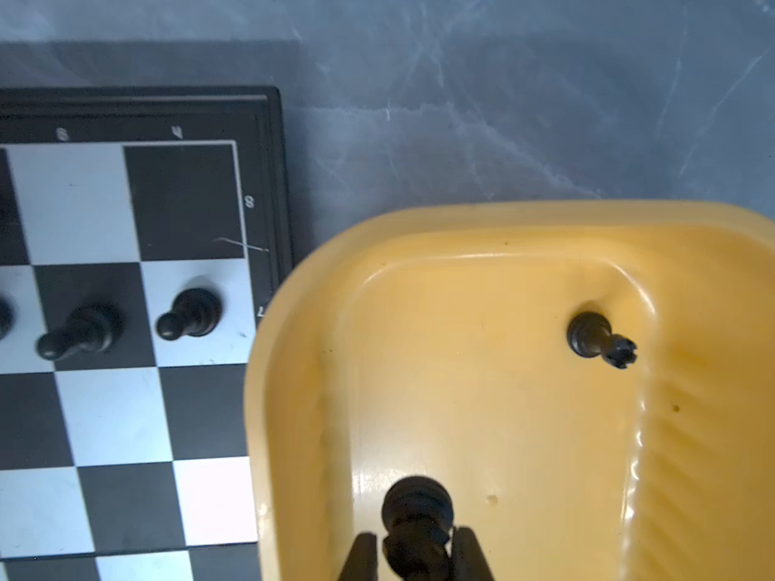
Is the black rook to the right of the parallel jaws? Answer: yes
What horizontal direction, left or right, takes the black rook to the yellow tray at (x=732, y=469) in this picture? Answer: right
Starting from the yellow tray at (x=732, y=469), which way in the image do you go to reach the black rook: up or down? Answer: up
